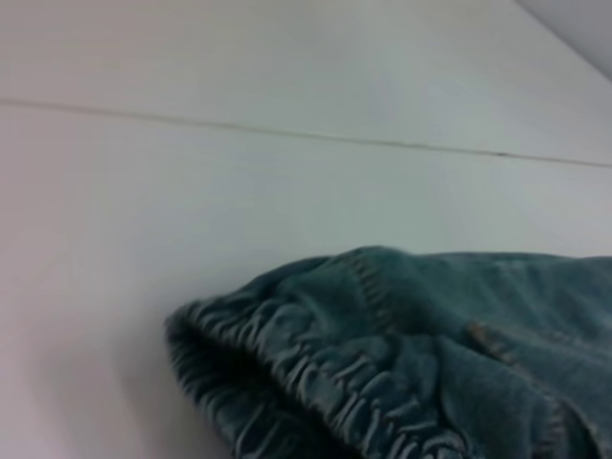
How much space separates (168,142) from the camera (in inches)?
13.82

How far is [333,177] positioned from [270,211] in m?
0.074

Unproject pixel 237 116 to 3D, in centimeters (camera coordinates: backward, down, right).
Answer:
(-40.5, -8.1, -4.3)

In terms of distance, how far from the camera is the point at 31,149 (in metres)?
0.300

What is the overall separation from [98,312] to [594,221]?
445 mm

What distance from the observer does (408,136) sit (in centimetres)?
49.5

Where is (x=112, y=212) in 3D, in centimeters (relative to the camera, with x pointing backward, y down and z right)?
(-29.1, -1.0, -9.3)

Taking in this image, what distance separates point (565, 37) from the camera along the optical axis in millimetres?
1002

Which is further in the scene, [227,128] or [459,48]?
[459,48]

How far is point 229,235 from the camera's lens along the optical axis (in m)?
0.314

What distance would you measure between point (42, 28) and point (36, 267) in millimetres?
208

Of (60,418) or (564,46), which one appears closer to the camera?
(60,418)

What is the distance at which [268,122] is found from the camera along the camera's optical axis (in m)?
0.415

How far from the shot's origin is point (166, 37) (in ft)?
1.457

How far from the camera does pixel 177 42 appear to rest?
44.6cm

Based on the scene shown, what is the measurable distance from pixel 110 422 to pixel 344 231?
0.613 ft

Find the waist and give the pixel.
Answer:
[315, 383]

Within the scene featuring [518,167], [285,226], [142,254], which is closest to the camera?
[142,254]
